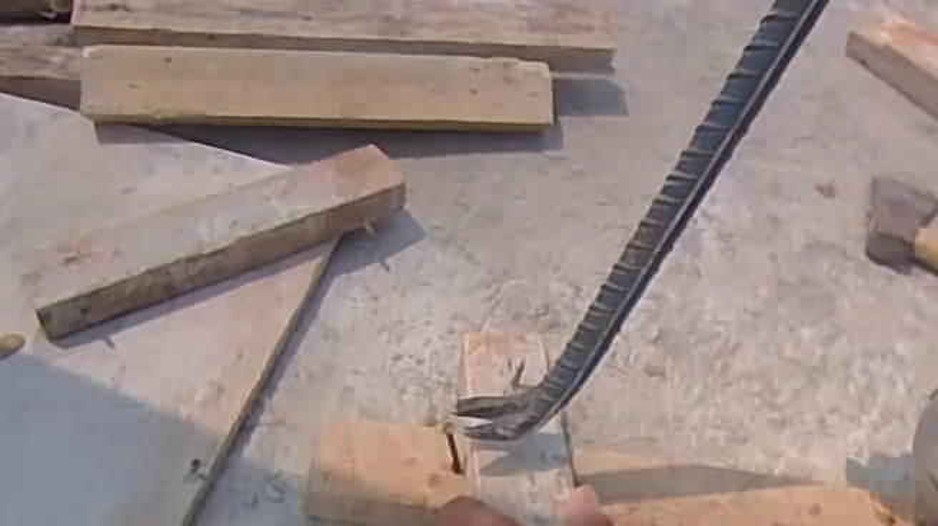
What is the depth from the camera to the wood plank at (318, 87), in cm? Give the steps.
Edge pixels: (82, 84), (554, 96)
True size parallel to the image plane ≈ 39.8 cm
Apparent size = √((554 − 82)² + (96 − 84)²) = 472 px
Focal length ≈ 850 px
Depth = focal length × true size ÷ apparent size = 850 × 39.8 ÷ 472 = 71.7 cm
